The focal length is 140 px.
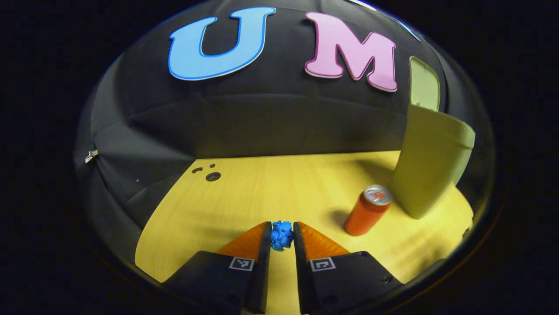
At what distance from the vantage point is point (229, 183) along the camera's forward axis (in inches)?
15.85

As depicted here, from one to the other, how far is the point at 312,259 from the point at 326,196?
0.302 metres

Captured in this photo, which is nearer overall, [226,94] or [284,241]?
[284,241]

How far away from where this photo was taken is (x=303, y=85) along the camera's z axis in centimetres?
33.2

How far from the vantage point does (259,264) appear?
0.205 feet

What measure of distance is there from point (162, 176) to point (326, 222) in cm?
63.4

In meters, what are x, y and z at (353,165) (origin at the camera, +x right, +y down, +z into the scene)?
(0.282, 0.016, 0.479)

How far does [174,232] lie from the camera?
0.216m

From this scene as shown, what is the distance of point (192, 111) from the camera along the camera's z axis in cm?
34.8

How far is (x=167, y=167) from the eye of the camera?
0.446 meters

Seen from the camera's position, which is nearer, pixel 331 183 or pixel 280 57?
pixel 280 57

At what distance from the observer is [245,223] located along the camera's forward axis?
0.271 m

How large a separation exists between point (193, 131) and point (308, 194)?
0.427 m

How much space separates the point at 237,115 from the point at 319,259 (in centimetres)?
41.8

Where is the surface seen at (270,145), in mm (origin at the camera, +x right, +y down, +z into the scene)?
(-29, -66, 478)

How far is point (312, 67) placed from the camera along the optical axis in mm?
292

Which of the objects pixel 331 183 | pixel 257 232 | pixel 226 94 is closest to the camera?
pixel 257 232

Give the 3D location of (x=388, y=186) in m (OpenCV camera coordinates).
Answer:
(0.356, 0.092, 0.351)

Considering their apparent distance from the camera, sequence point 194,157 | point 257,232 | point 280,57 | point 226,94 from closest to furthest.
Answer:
point 257,232 < point 280,57 < point 226,94 < point 194,157

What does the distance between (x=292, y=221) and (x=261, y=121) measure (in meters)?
0.323

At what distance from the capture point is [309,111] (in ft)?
1.281

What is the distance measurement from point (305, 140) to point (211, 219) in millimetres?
395

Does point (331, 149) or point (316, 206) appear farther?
point (331, 149)
